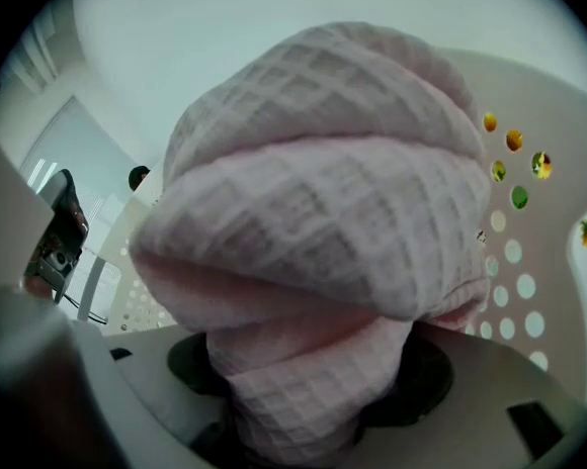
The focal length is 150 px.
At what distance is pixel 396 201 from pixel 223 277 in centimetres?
8.9

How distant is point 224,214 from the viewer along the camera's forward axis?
0.210ft

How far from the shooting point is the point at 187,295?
0.241ft

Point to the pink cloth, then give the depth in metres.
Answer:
(324, 198), 0.059 metres

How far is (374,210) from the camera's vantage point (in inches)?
2.30

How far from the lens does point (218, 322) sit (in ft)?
0.23

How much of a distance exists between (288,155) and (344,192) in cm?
2.8

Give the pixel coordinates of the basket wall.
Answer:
[547,280]

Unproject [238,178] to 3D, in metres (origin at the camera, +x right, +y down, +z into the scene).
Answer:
(-0.024, -0.024, 0.061)

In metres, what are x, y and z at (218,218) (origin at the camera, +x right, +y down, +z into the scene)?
(-0.034, -0.007, 0.065)

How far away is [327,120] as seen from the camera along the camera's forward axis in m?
0.06

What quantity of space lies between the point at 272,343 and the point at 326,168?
0.283 ft

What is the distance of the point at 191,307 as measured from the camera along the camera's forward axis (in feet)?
0.24

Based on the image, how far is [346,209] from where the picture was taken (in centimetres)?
5.9

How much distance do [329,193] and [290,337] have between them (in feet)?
0.23

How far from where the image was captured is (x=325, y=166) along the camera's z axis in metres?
0.06
